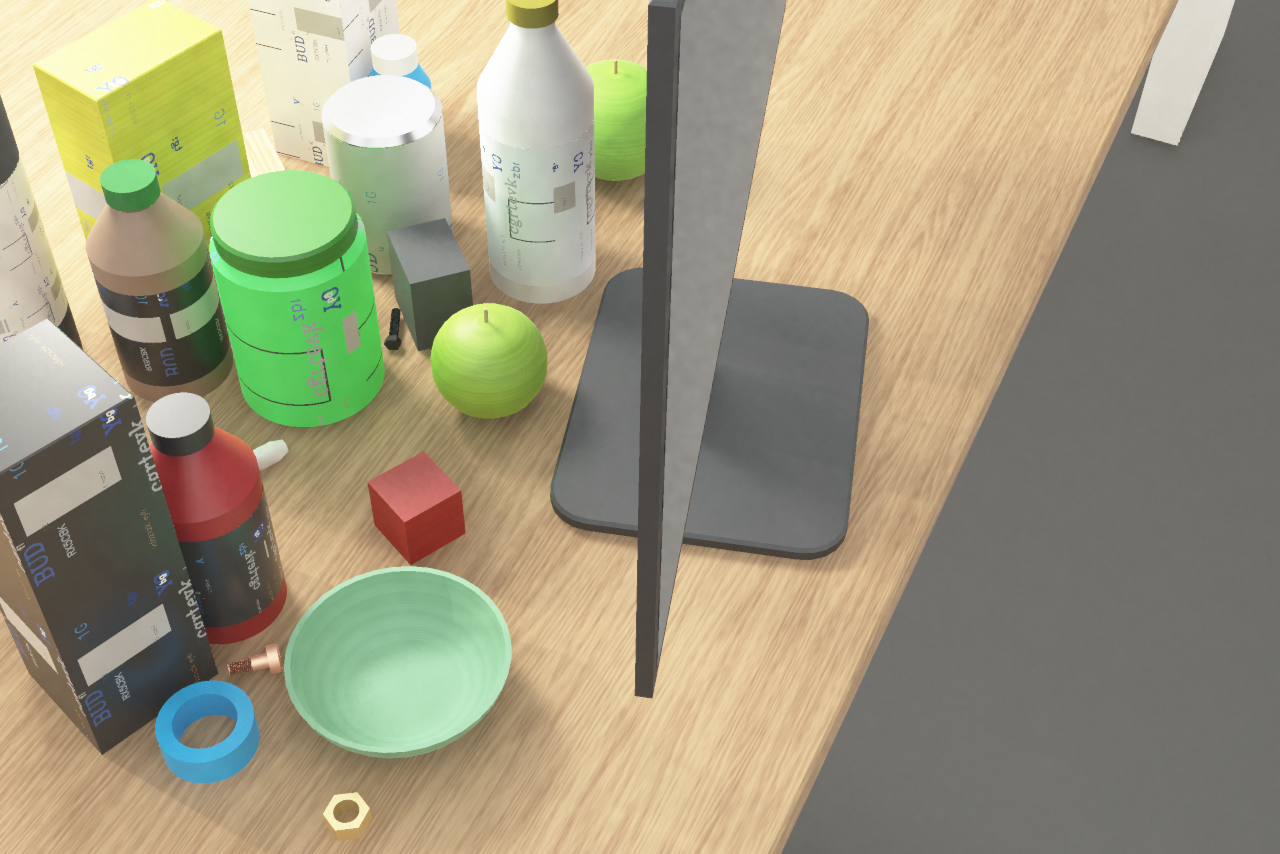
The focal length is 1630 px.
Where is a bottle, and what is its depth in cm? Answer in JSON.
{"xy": [157, 287], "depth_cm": 91.4}
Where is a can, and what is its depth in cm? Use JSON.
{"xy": [388, 156], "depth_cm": 98.8}
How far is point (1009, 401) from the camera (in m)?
2.279
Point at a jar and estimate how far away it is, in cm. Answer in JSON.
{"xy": [297, 297], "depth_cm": 88.7}
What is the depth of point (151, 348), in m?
0.946
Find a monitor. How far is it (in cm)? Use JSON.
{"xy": [767, 352], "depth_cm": 100.3}
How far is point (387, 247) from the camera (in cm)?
103.9
